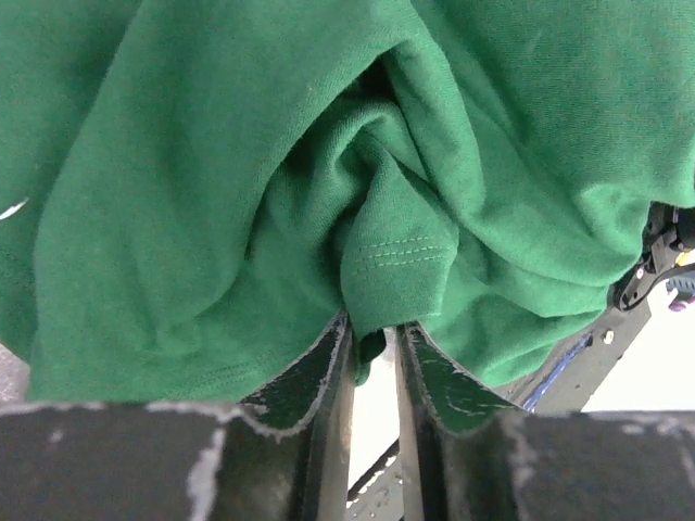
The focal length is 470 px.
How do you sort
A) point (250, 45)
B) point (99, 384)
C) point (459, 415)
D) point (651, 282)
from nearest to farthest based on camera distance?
1. point (459, 415)
2. point (250, 45)
3. point (99, 384)
4. point (651, 282)

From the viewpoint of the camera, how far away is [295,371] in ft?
0.312

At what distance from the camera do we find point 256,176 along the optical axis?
0.438 feet

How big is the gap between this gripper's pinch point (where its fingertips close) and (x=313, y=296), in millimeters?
30

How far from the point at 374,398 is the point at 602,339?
20.8cm

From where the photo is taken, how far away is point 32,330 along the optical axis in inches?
6.67

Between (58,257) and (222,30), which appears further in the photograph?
(58,257)

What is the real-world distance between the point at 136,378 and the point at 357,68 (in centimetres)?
14.2

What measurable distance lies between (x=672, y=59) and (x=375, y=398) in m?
0.199

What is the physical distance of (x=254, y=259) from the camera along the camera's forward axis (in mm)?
172

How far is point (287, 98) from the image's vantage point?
12.2 cm

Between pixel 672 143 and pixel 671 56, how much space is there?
0.95 inches

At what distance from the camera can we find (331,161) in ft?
0.443

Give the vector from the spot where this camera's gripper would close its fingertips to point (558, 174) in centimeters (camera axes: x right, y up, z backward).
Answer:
(6.1, 4.8, -0.2)

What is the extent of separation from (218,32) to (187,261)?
0.240ft

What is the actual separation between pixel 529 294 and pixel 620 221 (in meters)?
0.044

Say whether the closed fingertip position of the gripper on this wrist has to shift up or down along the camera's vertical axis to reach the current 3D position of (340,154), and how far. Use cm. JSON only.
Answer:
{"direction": "up", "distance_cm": 5.0}

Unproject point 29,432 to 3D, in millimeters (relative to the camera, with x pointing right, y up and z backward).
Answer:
(-22, -12, -34)

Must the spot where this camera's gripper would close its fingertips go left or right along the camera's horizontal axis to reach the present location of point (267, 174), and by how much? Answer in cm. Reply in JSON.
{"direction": "left", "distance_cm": 3.1}

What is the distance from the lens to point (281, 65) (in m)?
0.123

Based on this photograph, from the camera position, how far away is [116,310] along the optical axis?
17.0 centimetres

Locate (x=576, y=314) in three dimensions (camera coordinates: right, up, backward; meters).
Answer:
(0.105, -0.025, -0.207)

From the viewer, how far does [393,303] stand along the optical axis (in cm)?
13.2

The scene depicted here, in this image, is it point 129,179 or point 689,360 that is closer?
point 129,179

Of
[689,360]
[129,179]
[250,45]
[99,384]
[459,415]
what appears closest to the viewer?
[459,415]

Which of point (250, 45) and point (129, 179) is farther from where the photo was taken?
point (129, 179)

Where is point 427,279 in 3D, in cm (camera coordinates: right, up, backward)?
(2.3, -0.5, -13.3)
